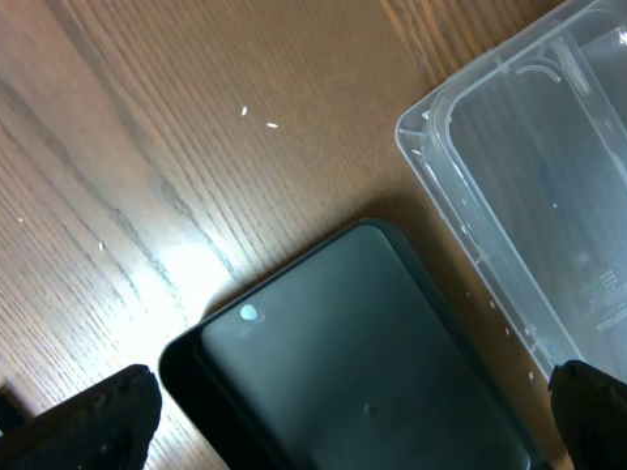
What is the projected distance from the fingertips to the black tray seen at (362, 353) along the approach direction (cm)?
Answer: 18.3 cm.
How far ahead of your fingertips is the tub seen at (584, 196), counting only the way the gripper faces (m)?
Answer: 0.226 m.
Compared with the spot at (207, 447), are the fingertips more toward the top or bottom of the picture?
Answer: Top.
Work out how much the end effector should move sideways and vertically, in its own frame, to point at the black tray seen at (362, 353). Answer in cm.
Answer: 0.8 cm right; 15.3 cm down.
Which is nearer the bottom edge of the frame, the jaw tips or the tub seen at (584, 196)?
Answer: The jaw tips.
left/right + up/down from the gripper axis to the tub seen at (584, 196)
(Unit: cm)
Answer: 17.4 cm right; 4.0 cm down.
